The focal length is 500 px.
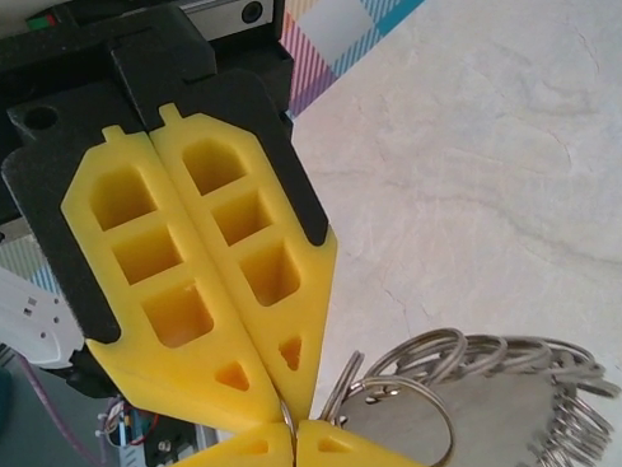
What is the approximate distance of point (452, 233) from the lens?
466 millimetres

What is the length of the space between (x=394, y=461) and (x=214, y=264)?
1.76 inches

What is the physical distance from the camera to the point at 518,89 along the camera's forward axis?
0.510 m

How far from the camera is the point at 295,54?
73.1 centimetres

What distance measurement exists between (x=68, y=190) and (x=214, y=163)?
0.090 feet

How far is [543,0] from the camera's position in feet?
1.815

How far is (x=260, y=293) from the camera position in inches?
3.94

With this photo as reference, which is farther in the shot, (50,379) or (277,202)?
(50,379)

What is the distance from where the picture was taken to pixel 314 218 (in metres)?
0.099

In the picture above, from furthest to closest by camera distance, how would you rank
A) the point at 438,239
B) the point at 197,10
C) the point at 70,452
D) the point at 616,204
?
1. the point at 70,452
2. the point at 438,239
3. the point at 616,204
4. the point at 197,10

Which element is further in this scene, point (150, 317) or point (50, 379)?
point (50, 379)

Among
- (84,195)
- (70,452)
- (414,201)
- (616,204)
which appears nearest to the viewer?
(84,195)

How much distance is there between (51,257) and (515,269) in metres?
0.394

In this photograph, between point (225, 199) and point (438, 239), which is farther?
point (438, 239)

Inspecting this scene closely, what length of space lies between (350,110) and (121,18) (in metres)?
0.572

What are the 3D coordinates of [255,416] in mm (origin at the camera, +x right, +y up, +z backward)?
(-10, -33, -87)

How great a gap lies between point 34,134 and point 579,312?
14.93 inches

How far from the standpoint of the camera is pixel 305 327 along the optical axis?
9.3 centimetres

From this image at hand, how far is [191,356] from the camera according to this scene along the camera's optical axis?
0.085 meters

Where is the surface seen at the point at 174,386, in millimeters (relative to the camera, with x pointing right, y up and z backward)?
(-23, -26, -83)

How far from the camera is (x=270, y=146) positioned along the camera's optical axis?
3.91 inches

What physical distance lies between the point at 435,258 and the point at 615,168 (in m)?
0.157

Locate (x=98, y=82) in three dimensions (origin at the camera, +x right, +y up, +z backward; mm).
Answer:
(-42, 30, -99)
